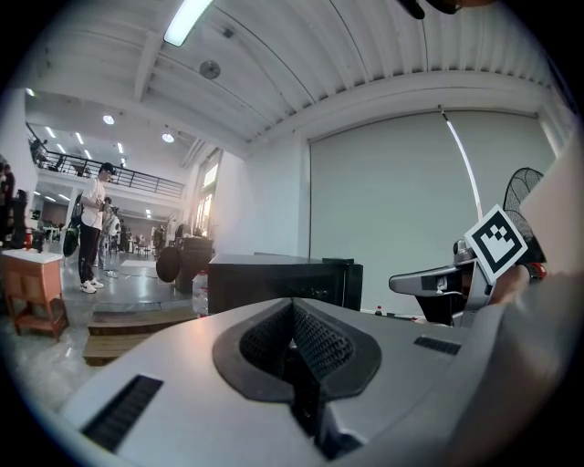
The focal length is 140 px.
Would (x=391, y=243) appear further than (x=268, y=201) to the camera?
No

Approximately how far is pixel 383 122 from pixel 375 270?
183.1cm

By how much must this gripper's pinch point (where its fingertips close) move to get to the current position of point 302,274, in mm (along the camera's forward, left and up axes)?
(273, -24, -68)

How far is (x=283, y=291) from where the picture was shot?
14.19 inches

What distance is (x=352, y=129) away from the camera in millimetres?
1549

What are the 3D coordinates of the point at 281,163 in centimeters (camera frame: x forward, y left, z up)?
(191.8, 14.4, 100.2)

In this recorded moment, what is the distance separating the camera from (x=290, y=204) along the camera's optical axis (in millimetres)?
1712

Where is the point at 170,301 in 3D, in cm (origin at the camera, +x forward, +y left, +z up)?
(145.6, 170.6, -98.9)

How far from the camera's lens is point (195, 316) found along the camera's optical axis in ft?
4.564

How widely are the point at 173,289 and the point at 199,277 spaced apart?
946 millimetres

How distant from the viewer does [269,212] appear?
1928mm

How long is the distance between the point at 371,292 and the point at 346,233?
2.307ft

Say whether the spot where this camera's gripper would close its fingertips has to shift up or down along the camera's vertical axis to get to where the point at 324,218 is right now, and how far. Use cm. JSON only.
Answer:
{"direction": "up", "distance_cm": 21.6}

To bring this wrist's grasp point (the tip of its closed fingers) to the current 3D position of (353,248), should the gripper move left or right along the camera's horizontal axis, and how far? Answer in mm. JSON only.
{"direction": "right", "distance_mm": 676}

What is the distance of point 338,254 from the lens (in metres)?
1.525

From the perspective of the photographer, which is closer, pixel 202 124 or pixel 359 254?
pixel 359 254

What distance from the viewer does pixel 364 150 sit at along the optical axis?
1.447 m

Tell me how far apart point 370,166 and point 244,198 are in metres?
2.033

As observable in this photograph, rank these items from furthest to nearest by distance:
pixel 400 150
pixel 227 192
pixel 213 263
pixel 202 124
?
pixel 227 192, pixel 202 124, pixel 400 150, pixel 213 263

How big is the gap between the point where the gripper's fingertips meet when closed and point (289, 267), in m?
0.261

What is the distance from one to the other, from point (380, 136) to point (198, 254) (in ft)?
10.504

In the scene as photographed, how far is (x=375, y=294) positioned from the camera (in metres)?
1.243

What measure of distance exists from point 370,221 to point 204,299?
205.5 centimetres

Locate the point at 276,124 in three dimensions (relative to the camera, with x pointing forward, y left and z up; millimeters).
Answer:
(1988, 241, 1810)

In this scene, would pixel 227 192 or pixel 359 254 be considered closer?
pixel 359 254

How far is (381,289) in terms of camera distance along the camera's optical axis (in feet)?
3.973

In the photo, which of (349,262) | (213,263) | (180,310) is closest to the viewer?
(213,263)
